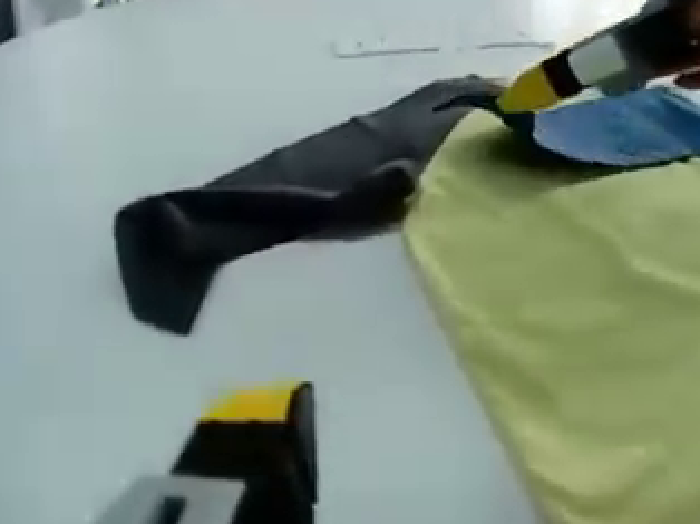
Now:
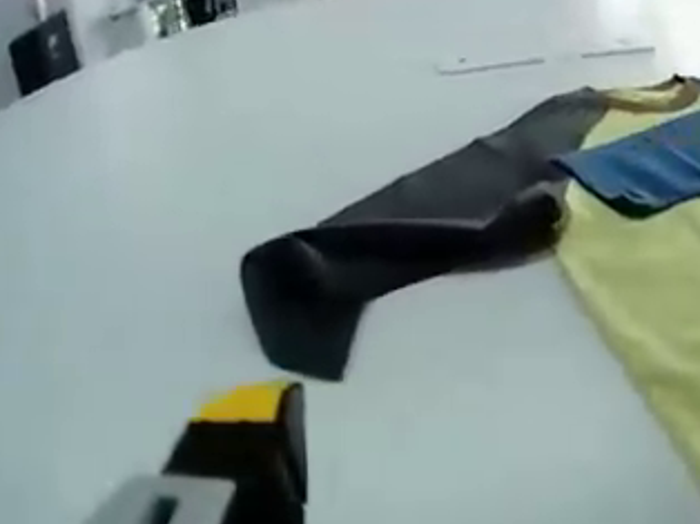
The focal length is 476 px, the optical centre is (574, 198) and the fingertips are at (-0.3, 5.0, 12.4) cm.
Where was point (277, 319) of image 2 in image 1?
[143, 275]
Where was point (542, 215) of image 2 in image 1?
[393, 189]
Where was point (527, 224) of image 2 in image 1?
[376, 196]
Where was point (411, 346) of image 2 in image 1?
[257, 308]
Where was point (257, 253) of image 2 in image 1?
[131, 210]
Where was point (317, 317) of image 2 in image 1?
[178, 276]
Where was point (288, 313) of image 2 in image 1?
[156, 270]
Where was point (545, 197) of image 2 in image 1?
[397, 172]
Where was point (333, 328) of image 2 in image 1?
[188, 286]
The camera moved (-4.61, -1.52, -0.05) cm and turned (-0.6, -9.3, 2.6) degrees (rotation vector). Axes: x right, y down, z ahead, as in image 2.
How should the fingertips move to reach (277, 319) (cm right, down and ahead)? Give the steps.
Same point in image 1: (143, 275)
Lens distortion: too large to triangulate
Depth by eye ≈ 22.1 cm
Right of the camera ≈ -16.5 cm
Down from the camera ≈ 6.7 cm
From the fingertips = (right, down, depth) − fingertips = (-16.5, 6.7, 22.1) − (-0.3, 5.0, 12.4) = (-16.2, 1.7, 9.7) cm
Between the fingers? no
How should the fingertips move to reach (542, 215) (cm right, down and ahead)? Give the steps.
Same point in image 1: (393, 189)
Lens distortion: too large to triangulate
Depth by eye ≈ 30.2 cm
Right of the camera = (x − centre x) × depth / focal length = (542 − 574) × 30.2 / 476 = -2.0 cm
Down from the camera = (y − centre y) × depth / focal length = (215 − 198) × 30.2 / 476 = 1.1 cm
From the fingertips = (right, down, depth) − fingertips = (-2.0, 1.1, 30.2) − (-0.3, 5.0, 12.4) = (-1.7, -3.9, 17.8) cm
Between the fingers? no
